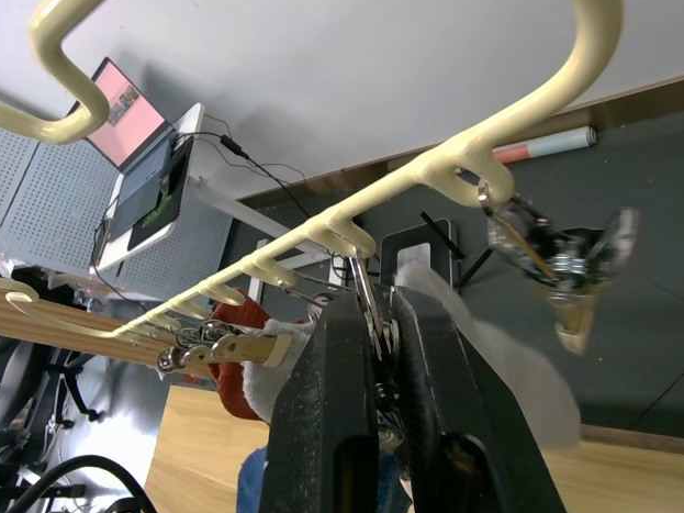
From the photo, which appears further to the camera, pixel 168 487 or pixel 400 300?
pixel 168 487

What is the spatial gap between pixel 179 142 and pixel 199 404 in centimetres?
70.8

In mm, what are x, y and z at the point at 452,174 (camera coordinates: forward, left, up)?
(90, -23, 17)

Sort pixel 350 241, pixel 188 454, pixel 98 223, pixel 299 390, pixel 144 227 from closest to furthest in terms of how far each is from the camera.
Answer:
pixel 299 390 → pixel 350 241 → pixel 188 454 → pixel 144 227 → pixel 98 223

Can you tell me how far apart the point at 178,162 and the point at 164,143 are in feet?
0.522

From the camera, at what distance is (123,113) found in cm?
113.2

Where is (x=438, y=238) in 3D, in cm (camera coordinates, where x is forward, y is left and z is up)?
(112.7, -25.2, 4.6)

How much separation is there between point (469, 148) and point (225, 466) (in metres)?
0.575

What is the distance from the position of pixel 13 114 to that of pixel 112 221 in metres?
1.289

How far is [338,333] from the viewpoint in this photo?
0.076 metres

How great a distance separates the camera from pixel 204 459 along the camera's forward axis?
577 mm

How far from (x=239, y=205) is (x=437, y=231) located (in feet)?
1.752

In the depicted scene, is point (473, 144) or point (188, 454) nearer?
point (473, 144)

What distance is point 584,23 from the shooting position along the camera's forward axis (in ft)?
0.228

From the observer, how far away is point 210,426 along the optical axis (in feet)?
1.959

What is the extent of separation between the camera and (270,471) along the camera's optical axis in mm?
60

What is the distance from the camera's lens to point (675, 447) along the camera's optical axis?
11.09 inches

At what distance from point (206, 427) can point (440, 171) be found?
610 mm

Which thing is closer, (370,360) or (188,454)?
(370,360)

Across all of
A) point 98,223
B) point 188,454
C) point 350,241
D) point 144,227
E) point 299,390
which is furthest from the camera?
point 98,223

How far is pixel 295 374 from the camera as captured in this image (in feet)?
0.235

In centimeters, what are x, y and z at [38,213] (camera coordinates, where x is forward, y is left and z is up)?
(139.2, 99.6, 14.1)

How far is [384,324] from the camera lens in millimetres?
90
